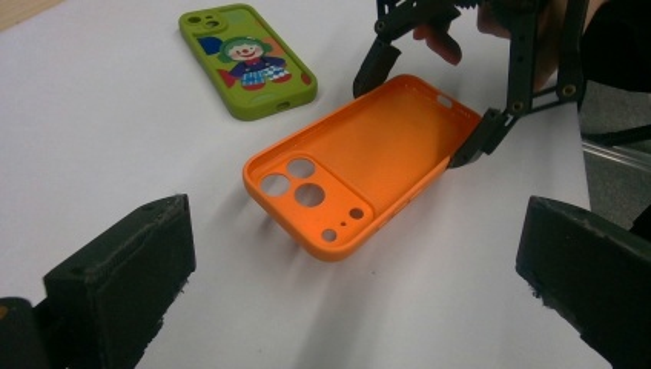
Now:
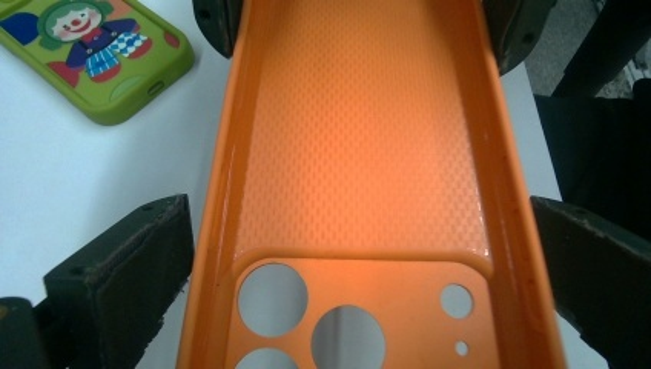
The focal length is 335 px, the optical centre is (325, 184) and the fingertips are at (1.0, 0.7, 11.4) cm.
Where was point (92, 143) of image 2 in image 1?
[225, 128]
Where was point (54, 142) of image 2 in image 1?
[199, 119]
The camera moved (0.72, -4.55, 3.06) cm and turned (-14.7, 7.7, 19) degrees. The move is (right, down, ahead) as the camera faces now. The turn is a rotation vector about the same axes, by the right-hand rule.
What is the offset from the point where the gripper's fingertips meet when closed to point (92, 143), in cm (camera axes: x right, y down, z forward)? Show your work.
In image 1: (225, 128)
Lens distortion: small
With the camera's turn undone = (225, 128) rotated by (14.7, -7.7, -19) degrees = (135, 79)
Disparity in y = 79 − 143 = -64 px
Pixels from centre = 79 − 184 = -105 px
Depth = (focal length × move down − pixels from centre × move ahead) ÷ disparity = (335 × (-4.55) − (-105) × 3.06) ÷ (-64) = (-1524.25 − (-321.3)) ÷ (-64) = -1202.95 ÷ (-64) = 18.8 cm
Right of the camera = (x − centre x) × depth ÷ focal length = (92 − 325) × 18.8 ÷ 335 = -13.1 cm
Down from the camera = (y − centre y) × depth ÷ focal length = (143 − 184) × 18.8 ÷ 335 = -2.3 cm
Offset = (right, down, depth) − fingertips = (-13.1, -2.3, 18.8) − (1.0, 0.7, 11.4) = (-14.1, -3.0, 7.4) cm
Between the fingers? no
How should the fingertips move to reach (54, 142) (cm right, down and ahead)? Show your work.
In image 1: (199, 119)
Lens distortion: small
With the camera's turn undone = (199, 119) rotated by (14.7, -7.7, -19) degrees = (101, 78)
Disparity in y = 78 − 142 = -64 px
Pixels from centre = 78 − 184 = -106 px
Depth = (focal length × move down − pixels from centre × move ahead) ÷ disparity = (335 × (-4.55) − (-106) × 3.06) ÷ (-64) = (-1524.25 − (-324.36)) ÷ (-64) = -1199.89 ÷ (-64) = 18.7 cm
Right of the camera ≈ -15.3 cm
Down from the camera ≈ -2.4 cm
Offset = (right, down, depth) − fingertips = (-15.3, -2.4, 18.7) − (1.0, 0.7, 11.4) = (-16.3, -3.1, 7.3) cm
Between the fingers? no
